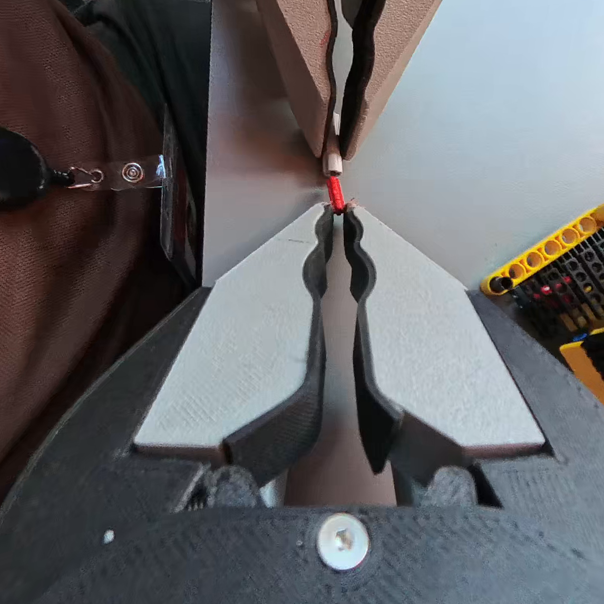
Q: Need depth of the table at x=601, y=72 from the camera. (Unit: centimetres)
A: The camera is 16.8 cm from the table at x=601, y=72.
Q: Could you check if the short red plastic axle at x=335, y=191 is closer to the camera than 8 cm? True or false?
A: false
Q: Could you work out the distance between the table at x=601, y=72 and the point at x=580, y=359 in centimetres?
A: About 13.7 cm apart.
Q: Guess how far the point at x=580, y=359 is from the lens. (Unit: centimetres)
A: It's 12.7 cm away.
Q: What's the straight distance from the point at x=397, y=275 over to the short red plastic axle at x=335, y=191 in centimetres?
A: approx 5.8 cm
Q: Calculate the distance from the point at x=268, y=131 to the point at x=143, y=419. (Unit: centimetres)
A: About 11.9 cm.
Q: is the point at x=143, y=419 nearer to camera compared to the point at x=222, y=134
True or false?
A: true
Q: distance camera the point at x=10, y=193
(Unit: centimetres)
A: That's 15.9 cm.
